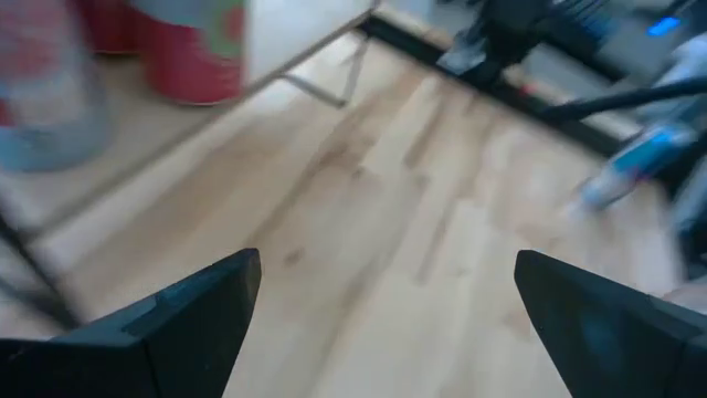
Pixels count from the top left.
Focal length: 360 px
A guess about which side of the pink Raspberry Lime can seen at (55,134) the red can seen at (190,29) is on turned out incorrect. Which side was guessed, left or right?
left

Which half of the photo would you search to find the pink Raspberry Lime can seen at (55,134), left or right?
left

